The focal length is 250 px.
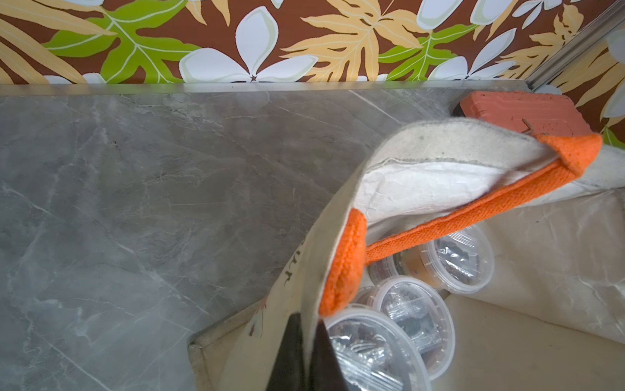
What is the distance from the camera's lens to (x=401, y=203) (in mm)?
172

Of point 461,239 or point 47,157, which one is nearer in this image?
point 461,239

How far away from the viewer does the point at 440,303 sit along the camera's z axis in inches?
8.19

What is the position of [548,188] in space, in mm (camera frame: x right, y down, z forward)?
(137, -4, 151)

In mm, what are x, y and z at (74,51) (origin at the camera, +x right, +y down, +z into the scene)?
(-322, -182, 322)

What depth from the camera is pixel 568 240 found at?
0.658 feet

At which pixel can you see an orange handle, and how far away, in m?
(347,263), 0.085 m

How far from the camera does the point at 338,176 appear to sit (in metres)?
0.387

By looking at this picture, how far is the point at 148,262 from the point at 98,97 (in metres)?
0.236

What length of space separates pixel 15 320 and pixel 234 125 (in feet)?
0.995

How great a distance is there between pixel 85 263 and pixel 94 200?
6.9 centimetres

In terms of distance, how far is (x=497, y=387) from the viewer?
0.789 feet

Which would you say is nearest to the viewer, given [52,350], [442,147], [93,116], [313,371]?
[313,371]

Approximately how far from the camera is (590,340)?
0.721 ft

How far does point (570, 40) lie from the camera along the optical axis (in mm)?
584

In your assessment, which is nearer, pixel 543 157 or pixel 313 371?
pixel 313 371

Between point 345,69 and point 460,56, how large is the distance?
0.262 m

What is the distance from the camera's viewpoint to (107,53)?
1.099ft
